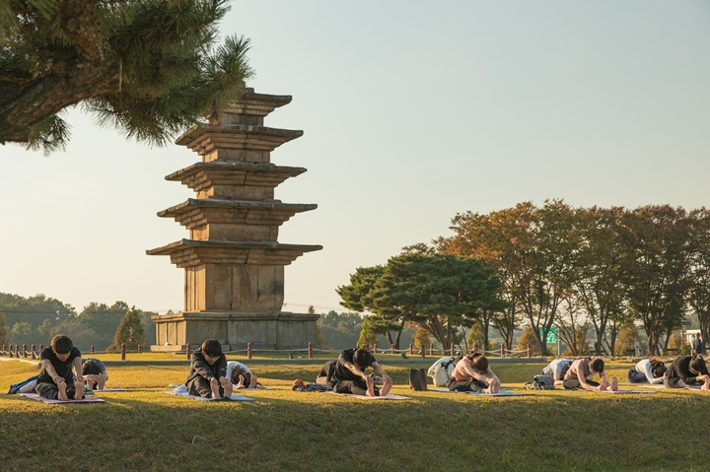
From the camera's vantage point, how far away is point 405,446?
15.2 m

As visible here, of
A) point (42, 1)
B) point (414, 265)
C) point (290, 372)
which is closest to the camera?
point (42, 1)

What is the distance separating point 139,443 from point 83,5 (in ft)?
20.1

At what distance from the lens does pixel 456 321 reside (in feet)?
180

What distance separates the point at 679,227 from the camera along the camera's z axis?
55.2m

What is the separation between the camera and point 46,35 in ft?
47.2

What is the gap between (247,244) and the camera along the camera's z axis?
39.2 meters

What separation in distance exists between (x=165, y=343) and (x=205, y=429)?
26.9 metres

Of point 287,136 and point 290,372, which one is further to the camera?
point 287,136

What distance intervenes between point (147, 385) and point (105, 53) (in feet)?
35.1

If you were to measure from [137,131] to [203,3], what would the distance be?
11.1 feet

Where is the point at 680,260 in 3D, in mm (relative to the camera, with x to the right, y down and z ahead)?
(18561, 1404, 55094)

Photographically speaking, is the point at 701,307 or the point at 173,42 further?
the point at 701,307

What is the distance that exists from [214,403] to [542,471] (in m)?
5.30

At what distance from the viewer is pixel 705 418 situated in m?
18.1

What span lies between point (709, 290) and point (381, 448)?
44942 millimetres

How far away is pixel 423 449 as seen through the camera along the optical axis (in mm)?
15195

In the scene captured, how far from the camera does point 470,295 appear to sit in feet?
178

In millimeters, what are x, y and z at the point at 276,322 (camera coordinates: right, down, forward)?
(-3221, 3566, 39750)

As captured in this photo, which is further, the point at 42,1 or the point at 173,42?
the point at 173,42

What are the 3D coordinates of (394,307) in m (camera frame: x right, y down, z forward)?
(2.35, 4.23, 56.81)

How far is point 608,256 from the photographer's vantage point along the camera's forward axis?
54781mm

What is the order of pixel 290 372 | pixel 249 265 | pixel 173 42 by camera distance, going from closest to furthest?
pixel 173 42 < pixel 290 372 < pixel 249 265
